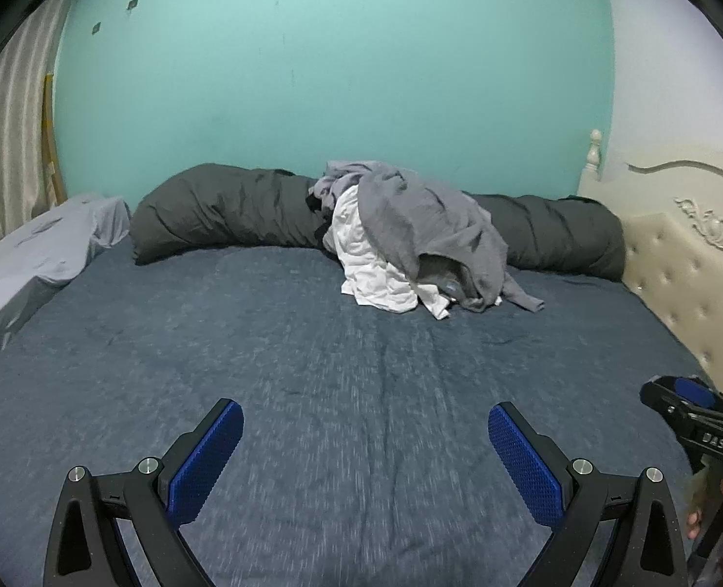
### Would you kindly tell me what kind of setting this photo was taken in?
It was taken in a bedroom, looking across a large bed.

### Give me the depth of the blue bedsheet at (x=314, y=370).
About 0.483 m

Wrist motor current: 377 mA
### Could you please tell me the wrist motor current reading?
The wrist motor current reading is 377 mA.

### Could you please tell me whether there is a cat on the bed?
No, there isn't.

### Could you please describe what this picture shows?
Two gripper jaws with blue pads reach over a bed with a dark blue-grey cover, where a heap of grey and white cloth lies against a long dark grey roll of bedding in front of a teal surface.

